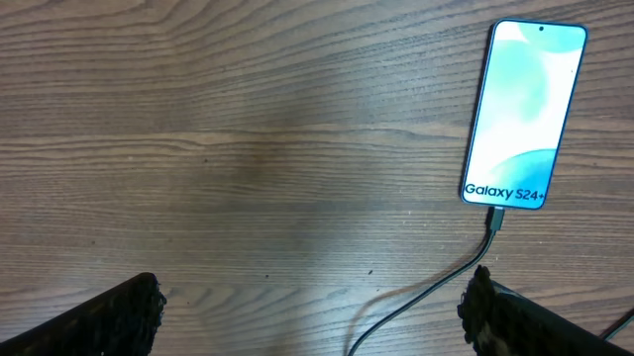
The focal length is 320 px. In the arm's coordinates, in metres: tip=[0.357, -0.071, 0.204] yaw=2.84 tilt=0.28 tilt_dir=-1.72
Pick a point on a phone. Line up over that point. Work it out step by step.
Phone: pixel (536, 47)
Spot straight below the gripper: (327, 174)
Offset right in the picture ≈ 0.171 m
Offset up in the picture ≈ 0.112 m
Picture right, in the arm's axes = (cos(yaw), sin(yaw)) = (cos(2.84), sin(2.84)) = (-0.955, 0.297)
Picture up, in the arm's axes = (-sin(yaw), cos(yaw)) = (-0.297, -0.955)
Move = offset right × picture right + offset up × picture up = 0.171 × (-0.955, 0.297) + 0.112 × (-0.297, -0.955) = (-0.197, -0.056) m
New position = tip + move = (0.357, -0.071) + (-0.197, -0.056) = (0.160, -0.127) m
Distance to move = √((-0.197)² + (-0.056)²) = 0.205 m
Lined up before the move (within 0.02 m)? 0.205 ≥ 0.02, so no
